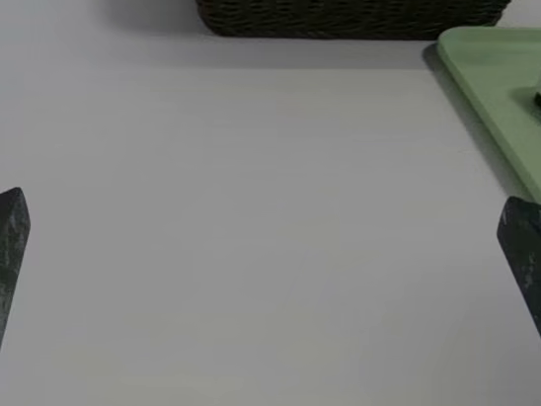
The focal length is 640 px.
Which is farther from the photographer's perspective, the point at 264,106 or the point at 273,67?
the point at 273,67

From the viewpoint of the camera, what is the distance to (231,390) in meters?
0.254

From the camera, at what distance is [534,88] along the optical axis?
1.546 feet

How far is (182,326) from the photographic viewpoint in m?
0.277

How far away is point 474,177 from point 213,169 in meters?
0.153

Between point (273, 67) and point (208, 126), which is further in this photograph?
point (273, 67)

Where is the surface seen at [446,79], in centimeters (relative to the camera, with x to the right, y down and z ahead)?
(12.6, -8.9, 47.9)

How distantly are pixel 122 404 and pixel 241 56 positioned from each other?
0.993 ft

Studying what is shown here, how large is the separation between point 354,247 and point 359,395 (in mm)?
89

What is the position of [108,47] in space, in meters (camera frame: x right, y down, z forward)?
(-0.123, -0.116, 0.473)

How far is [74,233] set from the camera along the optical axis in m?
0.316

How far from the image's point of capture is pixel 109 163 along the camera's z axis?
0.365m

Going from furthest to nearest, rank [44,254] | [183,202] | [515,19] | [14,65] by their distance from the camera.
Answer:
[515,19] > [14,65] > [183,202] > [44,254]

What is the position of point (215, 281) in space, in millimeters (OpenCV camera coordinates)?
(-27, 37, 300)

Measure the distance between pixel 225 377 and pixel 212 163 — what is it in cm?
15.0

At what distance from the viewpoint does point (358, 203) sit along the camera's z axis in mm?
356

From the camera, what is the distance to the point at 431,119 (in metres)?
0.432

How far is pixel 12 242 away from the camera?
11.1cm

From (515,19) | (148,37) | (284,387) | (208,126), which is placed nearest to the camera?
(284,387)

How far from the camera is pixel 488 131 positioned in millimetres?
427

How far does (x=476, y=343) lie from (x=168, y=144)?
205 millimetres

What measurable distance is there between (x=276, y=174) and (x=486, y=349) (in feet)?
0.487

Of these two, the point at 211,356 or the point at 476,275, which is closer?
the point at 211,356
